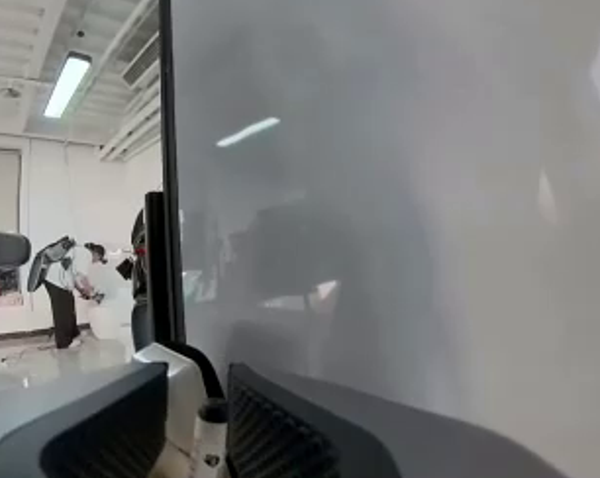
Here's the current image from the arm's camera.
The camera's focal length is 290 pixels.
From the viewpoint of this photo, point column 226, row 104 is 0.194 metres away.
The distance from the camera to point column 120, row 177 exceeds that to point column 371, row 382 by 3.511 metres.
Measured from the camera, point column 259, row 85 is 0.177 metres away.
Relative to the camera, point column 334, row 175 sits at a depth of 0.156 metres.
Between point column 32, row 379 and point column 177, row 369, the greater distance from the camera belongs to point column 32, row 379.
A straight line from point column 226, row 104 to point column 259, row 85 would be 0.032 metres long.
